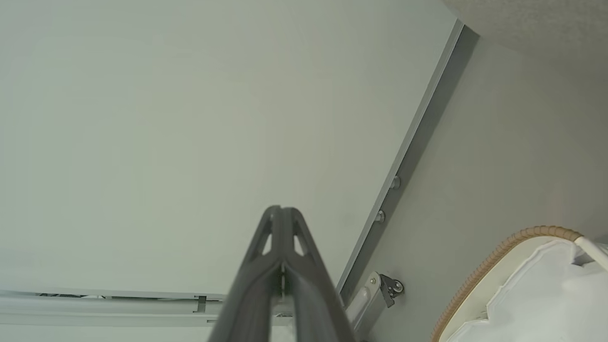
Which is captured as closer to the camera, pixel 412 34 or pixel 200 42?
pixel 200 42

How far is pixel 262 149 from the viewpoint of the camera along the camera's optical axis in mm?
663

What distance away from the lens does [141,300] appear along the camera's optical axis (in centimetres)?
77.2

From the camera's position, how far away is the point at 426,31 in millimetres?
612

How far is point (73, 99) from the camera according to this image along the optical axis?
522mm

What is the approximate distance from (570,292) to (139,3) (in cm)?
73.3

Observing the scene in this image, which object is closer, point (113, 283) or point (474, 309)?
point (474, 309)

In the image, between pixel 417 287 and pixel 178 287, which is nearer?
pixel 417 287

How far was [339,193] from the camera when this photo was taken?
30.02 inches

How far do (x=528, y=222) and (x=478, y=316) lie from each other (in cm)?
17.7

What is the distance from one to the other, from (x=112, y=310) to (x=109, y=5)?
2.247 feet

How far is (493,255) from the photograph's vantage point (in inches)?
15.49

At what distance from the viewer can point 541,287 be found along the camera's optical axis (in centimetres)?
39.7

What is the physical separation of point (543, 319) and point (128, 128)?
726 millimetres

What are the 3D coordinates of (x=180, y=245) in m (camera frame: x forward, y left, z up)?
(0.739, 0.313, -0.188)

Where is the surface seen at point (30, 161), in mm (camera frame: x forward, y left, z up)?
(549, 542, 21)

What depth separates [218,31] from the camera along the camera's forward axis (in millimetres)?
537

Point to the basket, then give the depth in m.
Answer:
[488, 266], 0.402 m
